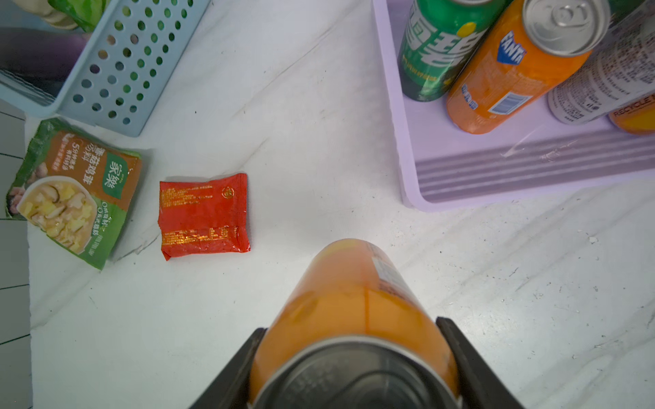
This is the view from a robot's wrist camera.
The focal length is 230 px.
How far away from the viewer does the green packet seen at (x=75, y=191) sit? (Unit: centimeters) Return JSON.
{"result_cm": 26.1}

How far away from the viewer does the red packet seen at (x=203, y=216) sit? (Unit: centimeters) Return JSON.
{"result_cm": 24.5}

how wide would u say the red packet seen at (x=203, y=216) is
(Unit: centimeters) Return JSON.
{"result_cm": 9.6}

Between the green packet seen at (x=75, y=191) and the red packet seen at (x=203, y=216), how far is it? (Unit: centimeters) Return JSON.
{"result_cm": 15.9}

